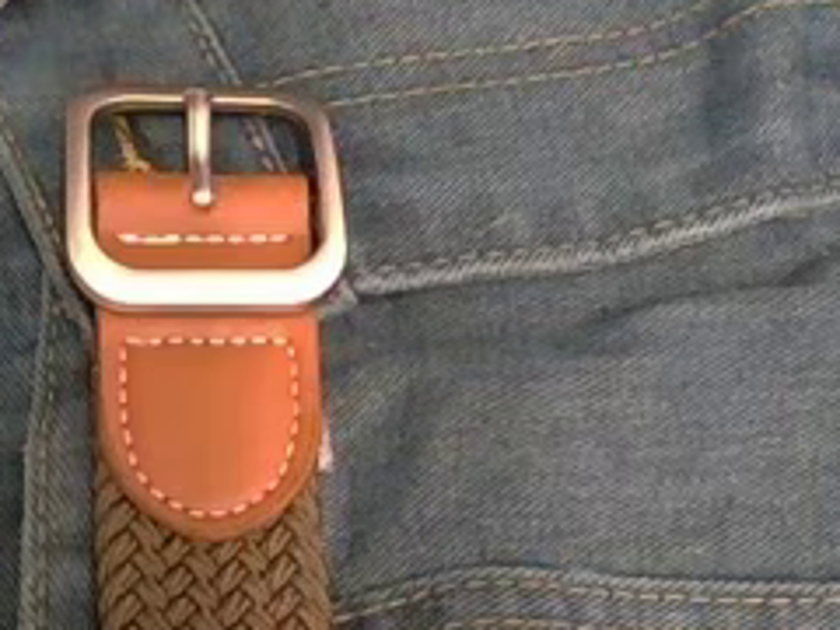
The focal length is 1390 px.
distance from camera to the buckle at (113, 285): 187 mm
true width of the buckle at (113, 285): 39 mm
